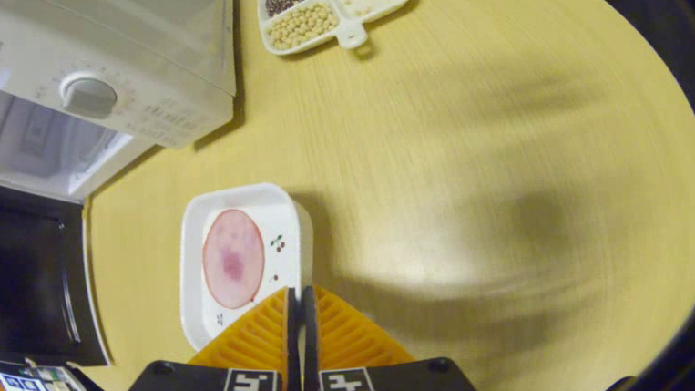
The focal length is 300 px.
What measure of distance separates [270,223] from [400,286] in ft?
0.288

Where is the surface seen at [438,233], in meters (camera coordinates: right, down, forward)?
(0.050, 0.024, 0.152)

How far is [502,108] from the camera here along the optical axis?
5.81 inches

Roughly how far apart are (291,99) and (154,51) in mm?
114

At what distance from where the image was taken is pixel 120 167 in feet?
0.979

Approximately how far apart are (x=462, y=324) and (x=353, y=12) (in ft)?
0.825

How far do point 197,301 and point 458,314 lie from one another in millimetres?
179

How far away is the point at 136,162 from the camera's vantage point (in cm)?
30.9

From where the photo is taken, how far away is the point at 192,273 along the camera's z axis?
188 mm

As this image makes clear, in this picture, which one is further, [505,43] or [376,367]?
[505,43]

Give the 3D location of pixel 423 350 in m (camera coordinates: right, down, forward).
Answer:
(0.047, 0.099, 0.139)

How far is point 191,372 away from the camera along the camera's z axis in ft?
0.196

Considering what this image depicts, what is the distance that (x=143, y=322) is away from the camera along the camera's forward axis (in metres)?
0.252

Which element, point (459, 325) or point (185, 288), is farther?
point (185, 288)

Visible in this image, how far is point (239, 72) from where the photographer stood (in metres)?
0.248

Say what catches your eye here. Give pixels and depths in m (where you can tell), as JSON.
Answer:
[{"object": "round pink slice", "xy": [234, 257], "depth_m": 0.180}, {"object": "white square plate", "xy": [288, 215]}]

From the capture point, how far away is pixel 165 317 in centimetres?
23.4

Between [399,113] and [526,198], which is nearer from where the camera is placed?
[526,198]
